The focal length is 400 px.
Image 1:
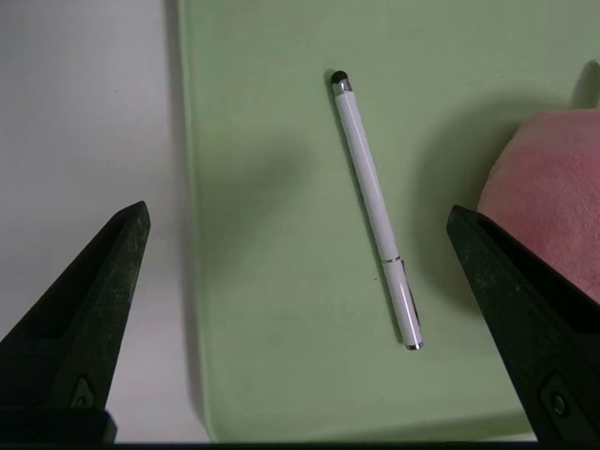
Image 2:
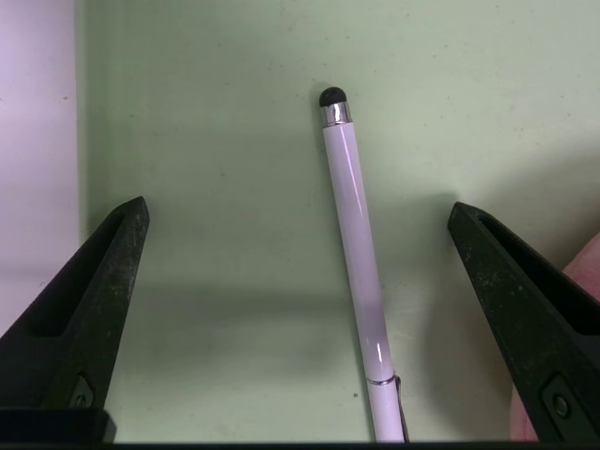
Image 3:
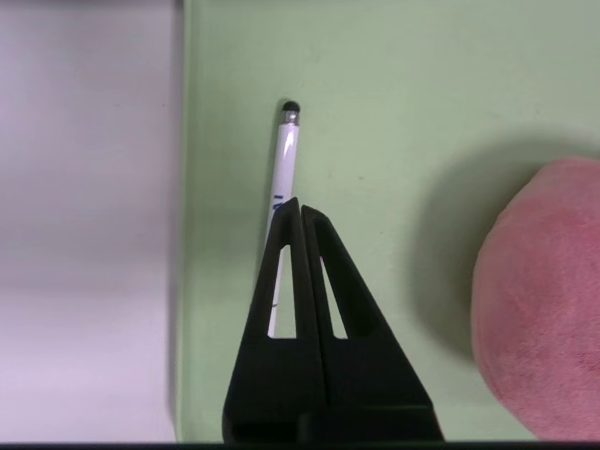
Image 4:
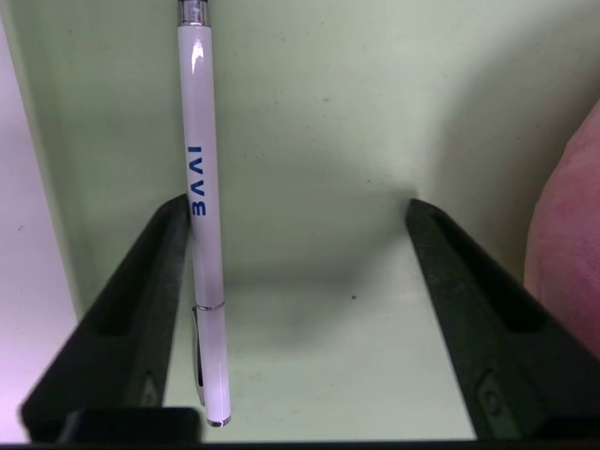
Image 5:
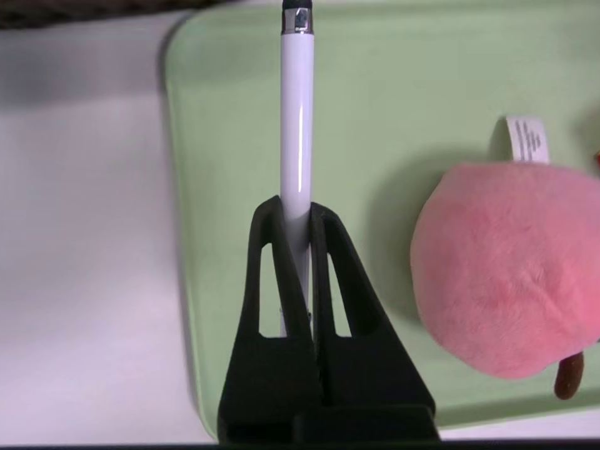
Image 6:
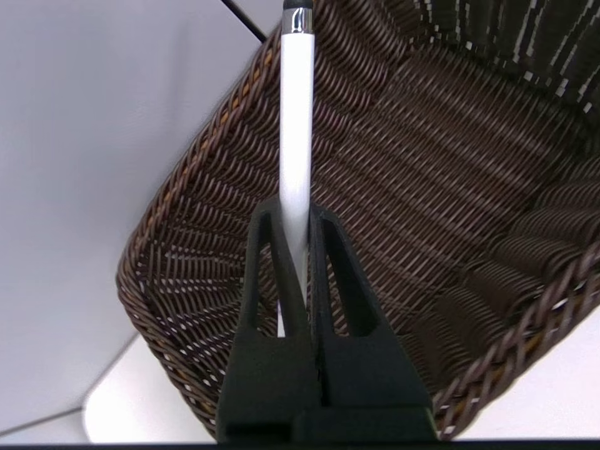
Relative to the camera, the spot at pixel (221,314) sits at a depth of 28.8 centimeters.
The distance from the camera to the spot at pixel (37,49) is 15.7 centimeters.
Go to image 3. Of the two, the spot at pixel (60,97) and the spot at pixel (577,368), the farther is the spot at pixel (60,97).
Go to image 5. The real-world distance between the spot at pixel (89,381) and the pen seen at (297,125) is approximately 22.6 centimeters.
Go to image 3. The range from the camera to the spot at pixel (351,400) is 7.1 centimeters.
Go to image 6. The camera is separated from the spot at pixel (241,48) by 22.7 centimeters.
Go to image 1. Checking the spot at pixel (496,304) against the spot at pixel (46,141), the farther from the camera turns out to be the spot at pixel (46,141).
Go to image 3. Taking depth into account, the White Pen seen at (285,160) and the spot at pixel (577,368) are 13.5 centimeters apart.
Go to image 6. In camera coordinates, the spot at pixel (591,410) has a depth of 24.2 centimeters.
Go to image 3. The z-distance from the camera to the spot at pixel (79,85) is 17.7 centimeters.
